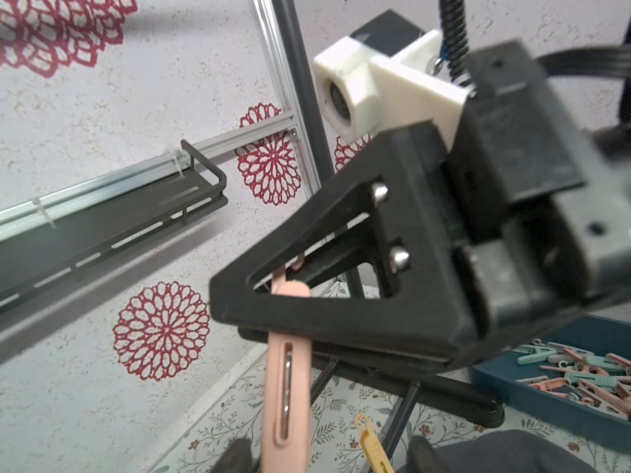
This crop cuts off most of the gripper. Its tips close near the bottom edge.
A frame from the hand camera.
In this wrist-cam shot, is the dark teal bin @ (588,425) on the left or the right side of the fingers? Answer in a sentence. To grasp the dark teal bin @ (588,425), the jaws have to slide right.
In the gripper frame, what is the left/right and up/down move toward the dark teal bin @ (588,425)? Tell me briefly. It's 29.9 centimeters to the right and 22.7 centimeters down.
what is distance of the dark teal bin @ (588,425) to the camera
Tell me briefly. The dark teal bin @ (588,425) sits 37.0 centimeters from the camera.
